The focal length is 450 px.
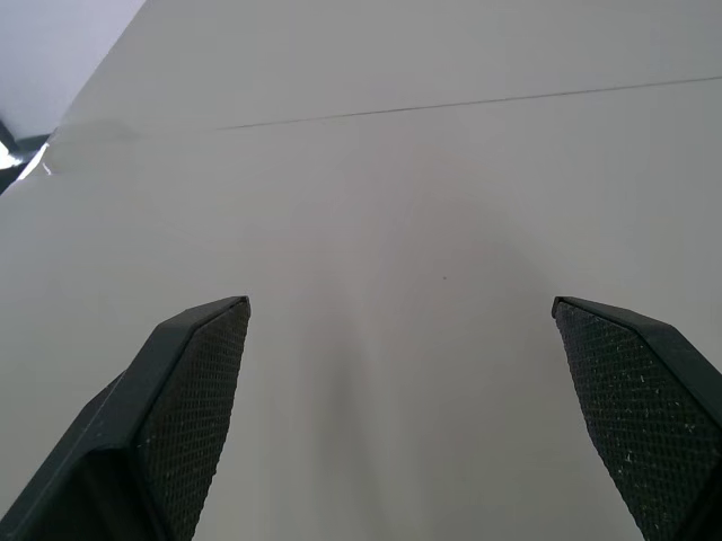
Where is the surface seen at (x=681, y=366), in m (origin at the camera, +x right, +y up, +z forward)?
(0.047, -0.014, 0.065)

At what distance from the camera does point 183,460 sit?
0.066 meters

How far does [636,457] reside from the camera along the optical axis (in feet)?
0.235

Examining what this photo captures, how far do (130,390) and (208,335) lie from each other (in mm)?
18

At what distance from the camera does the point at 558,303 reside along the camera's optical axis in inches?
3.95

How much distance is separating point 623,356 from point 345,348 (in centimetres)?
10.2

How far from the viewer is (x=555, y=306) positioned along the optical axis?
104 millimetres

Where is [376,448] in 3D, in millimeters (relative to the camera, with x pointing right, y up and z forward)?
(5, -54, 137)

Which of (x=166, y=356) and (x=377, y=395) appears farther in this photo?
(x=377, y=395)

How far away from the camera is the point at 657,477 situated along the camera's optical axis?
67 millimetres

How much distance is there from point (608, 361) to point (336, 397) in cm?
9.1

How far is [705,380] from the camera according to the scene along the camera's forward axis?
6.3 centimetres

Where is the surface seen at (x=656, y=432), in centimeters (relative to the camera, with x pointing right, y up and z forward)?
(4.5, -2.5, 6.7)

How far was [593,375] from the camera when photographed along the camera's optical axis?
8.6 centimetres

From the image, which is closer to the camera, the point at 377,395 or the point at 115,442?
the point at 115,442

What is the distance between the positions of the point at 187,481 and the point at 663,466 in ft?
0.235

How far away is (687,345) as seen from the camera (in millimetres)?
70

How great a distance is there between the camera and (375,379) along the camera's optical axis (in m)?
0.154
